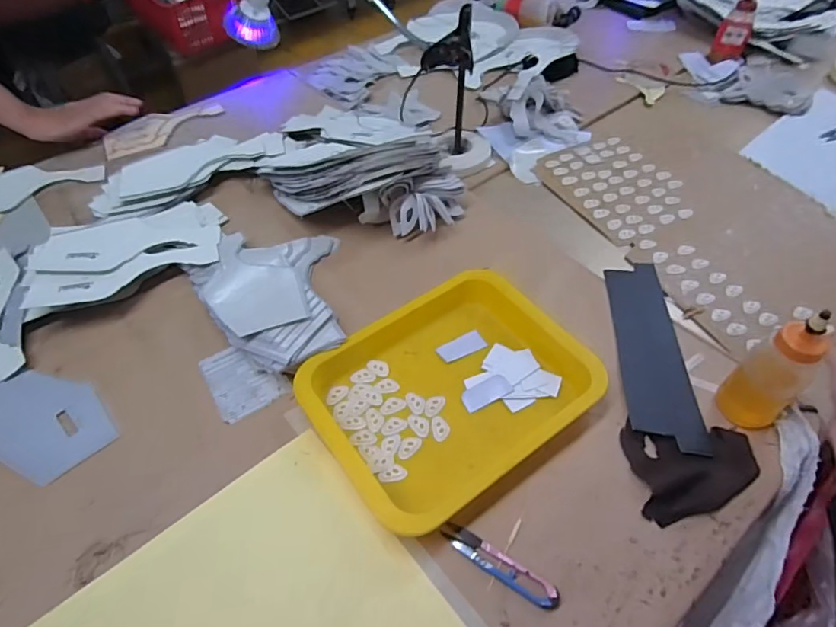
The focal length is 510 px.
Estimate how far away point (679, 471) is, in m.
0.448
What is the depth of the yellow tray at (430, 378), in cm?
50.2
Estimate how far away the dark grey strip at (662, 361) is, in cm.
54.8
